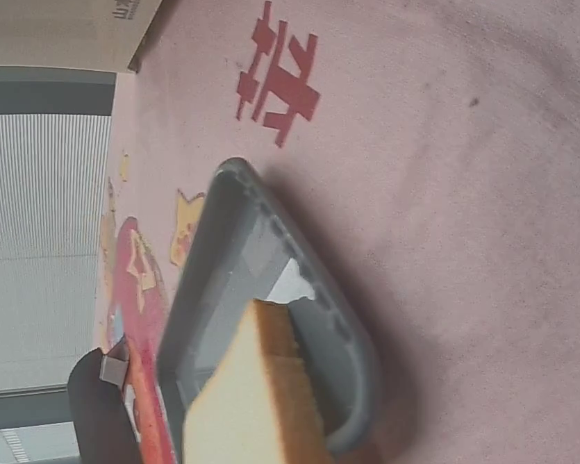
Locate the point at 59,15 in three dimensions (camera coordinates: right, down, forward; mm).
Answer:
(-142, -161, 207)

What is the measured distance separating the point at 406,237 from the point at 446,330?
0.024m

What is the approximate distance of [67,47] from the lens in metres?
0.246

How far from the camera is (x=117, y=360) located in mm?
328

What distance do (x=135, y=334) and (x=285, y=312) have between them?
257 millimetres

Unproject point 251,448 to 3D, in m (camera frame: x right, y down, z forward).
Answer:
(-0.008, 0.061, 0.091)

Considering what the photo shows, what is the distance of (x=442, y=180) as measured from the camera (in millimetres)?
85

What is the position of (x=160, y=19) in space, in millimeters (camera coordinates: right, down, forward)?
(-89, -172, 263)

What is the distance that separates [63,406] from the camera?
1.302 m

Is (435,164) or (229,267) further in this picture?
(229,267)

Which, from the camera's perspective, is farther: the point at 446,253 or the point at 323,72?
the point at 323,72

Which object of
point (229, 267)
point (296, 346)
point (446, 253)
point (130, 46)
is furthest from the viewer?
point (130, 46)

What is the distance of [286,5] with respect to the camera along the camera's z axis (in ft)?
0.438

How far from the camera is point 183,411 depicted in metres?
0.190

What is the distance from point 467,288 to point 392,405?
3.5cm

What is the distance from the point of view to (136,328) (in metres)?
0.312

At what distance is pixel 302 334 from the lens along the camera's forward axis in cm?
11.0

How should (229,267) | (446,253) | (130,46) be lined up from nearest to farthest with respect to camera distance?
(446,253), (229,267), (130,46)

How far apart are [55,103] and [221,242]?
64.4cm

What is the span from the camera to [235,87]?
16.5cm

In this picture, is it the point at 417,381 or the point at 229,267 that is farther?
the point at 229,267

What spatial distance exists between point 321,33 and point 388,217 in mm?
65

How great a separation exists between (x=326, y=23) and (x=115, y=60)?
0.790ft
